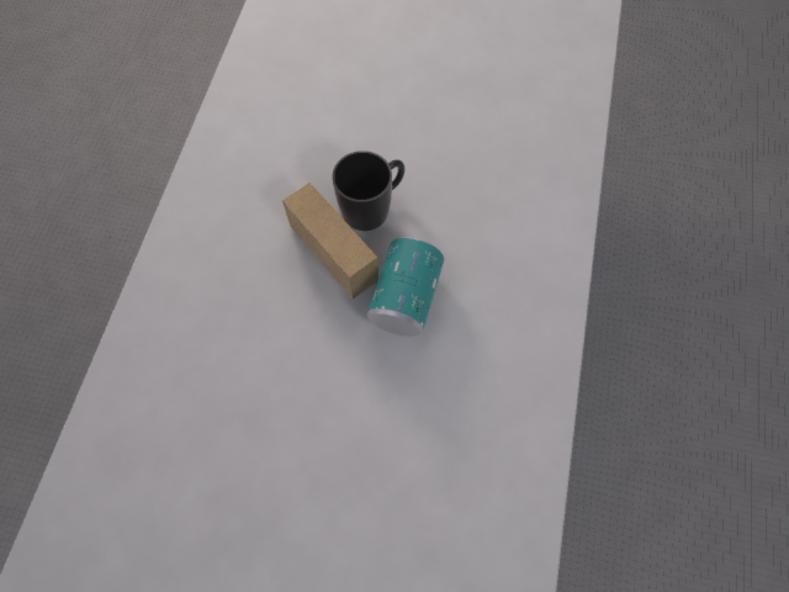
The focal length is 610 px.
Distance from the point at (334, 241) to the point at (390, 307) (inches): 4.5
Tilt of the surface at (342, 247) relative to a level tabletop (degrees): 0
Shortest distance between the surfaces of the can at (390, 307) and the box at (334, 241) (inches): 0.2
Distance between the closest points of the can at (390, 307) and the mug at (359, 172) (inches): 1.8
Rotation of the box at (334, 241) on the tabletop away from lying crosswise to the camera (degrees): 51
